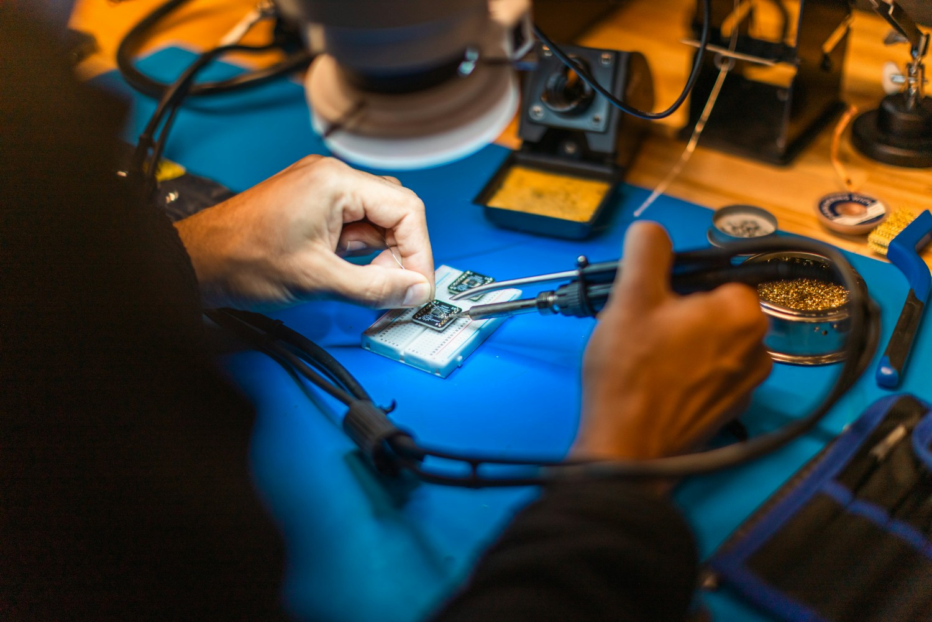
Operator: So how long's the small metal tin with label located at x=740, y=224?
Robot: roughly 4.5 centimeters
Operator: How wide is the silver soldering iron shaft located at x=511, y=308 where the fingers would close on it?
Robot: roughly 0.8 centimeters
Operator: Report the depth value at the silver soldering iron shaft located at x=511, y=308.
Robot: roughly 59.1 centimeters
